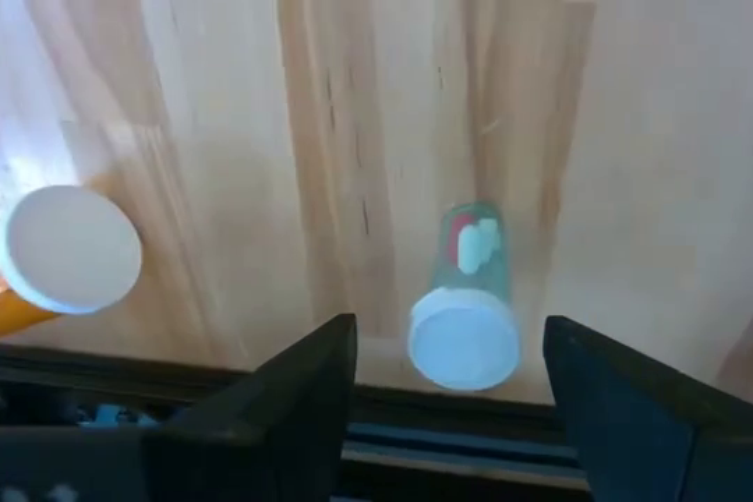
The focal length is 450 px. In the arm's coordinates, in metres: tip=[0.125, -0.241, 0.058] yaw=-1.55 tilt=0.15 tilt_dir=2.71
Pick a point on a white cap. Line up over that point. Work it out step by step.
White cap: pixel (64, 236)
Spot straight below the gripper: (452, 330)
Gap right in the image ≈ -0.136 m
Gap up in the image ≈ 0.002 m
Image right, in the arm's axes = (cos(yaw), sin(yaw)) = (cos(-1.55), sin(-1.55)) = (0.021, -1.000)
Image up, in the arm's axes = (-sin(yaw), cos(yaw)) = (1.000, 0.021)
Move = gap right × image right + gap up × image up = -0.136 × (0.021, -1.000) + 0.002 × (1.000, 0.021) = (-0.001, 0.136) m
Target = tip + move = (0.125, -0.241) + (-0.001, 0.136) = (0.124, -0.105) m
Length of the move = √((-0.001)² + 0.136²) = 0.136 m
Lined up before the move (within 0.02 m)? 0.136 ≥ 0.02, so no
